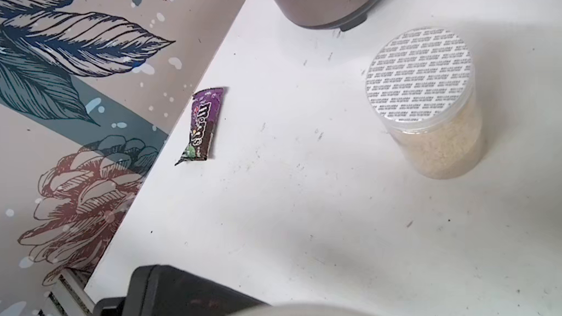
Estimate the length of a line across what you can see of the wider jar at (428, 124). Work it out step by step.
Actual size ≈ 13.6 cm
Edge pixels: (411, 30), (438, 178)
Size in pixels = √((438 − 411)² + (178 − 30)²) = 150 px
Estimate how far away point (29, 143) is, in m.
0.543
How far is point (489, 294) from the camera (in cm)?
32.0
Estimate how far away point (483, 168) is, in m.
0.362
